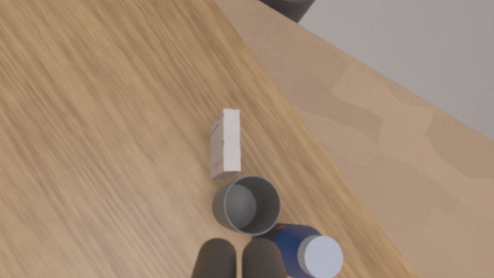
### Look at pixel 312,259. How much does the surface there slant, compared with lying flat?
Approx. 0°

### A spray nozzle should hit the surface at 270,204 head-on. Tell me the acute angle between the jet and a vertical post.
Approx. 89°

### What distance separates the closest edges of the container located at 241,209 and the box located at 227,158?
Approx. 5 millimeters

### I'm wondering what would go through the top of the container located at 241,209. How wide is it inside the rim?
Approx. 48 millimeters

